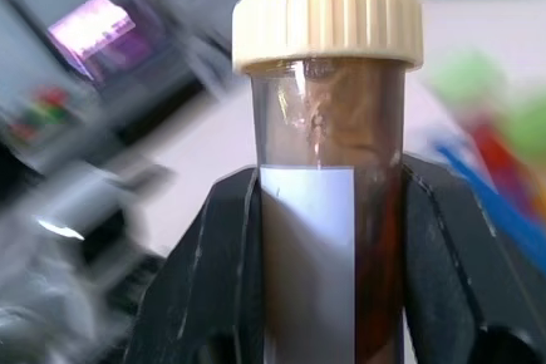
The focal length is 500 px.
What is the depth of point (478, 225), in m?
0.068
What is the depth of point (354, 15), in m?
0.074
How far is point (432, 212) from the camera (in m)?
0.073
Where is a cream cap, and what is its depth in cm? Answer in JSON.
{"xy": [329, 18], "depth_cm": 7.4}
